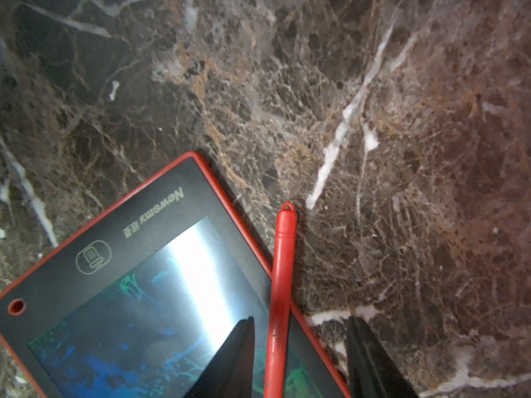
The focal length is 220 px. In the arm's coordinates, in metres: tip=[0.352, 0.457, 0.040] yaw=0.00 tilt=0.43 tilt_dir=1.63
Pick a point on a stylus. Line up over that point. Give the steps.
Stylus: pixel (281, 275)
Spot straight below the gripper: (299, 310)
Offset right in the picture: about -0.008 m
Offset up in the picture: about 0.019 m
Picture right, in the arm's axes = (cos(yaw), sin(yaw)) = (cos(0.00), sin(0.00)) = (1.000, 0.000)
Picture up, in the arm's axes = (-sin(yaw), cos(yaw)) = (0.000, 1.000)
Move = offset right * picture right + offset up * picture up = -0.008 * (1.000, 0.000) + 0.019 * (0.000, 1.000) = (-0.008, 0.019) m
Goal = tip + move = (0.352, 0.457) + (-0.008, 0.019) = (0.344, 0.476) m
Length of the move = sqrt((-0.008)^2 + 0.019^2) = 0.021 m
Lined up to begin with (within 0.02 m)? 0.021 >= 0.02, so no
